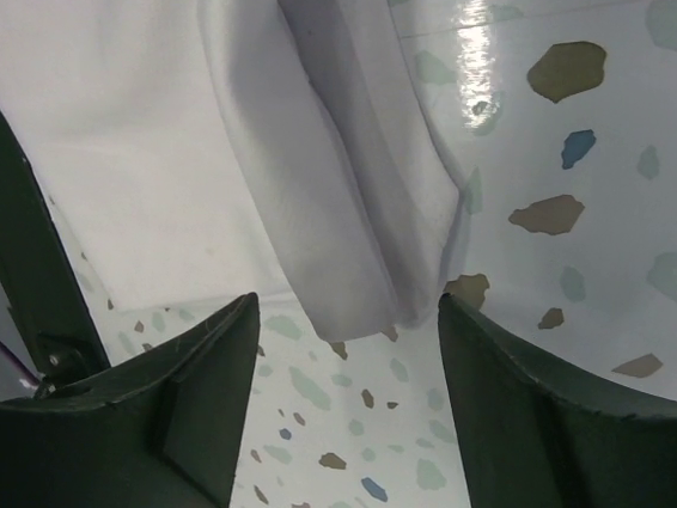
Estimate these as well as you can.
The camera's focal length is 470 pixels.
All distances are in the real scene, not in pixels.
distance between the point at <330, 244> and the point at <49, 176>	153 millimetres
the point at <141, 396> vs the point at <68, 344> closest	the point at <141, 396>
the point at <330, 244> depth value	135 millimetres
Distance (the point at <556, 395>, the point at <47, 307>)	389 millimetres
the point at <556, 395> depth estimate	71 millimetres
